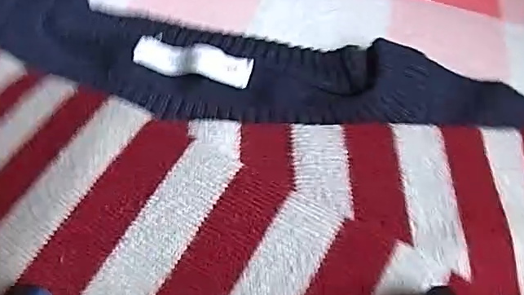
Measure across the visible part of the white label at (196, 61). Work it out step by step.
True span ≈ 4.6 cm
Opposite edges: (134, 51), (251, 71)
Span in the image = √((251 - 134)² + (71 - 51)²) = 119 px
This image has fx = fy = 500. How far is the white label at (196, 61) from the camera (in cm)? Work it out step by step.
Distance = focal length × true span / span in the image = 500 × 4.6 / 119 = 19.3 cm
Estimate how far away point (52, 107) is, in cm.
15.7
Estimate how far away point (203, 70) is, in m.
0.179
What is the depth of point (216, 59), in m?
0.182
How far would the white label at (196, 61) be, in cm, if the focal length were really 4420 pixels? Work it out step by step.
Distance = focal length × true span / span in the image = 4420 × 4.6 / 119 = 170.9 cm
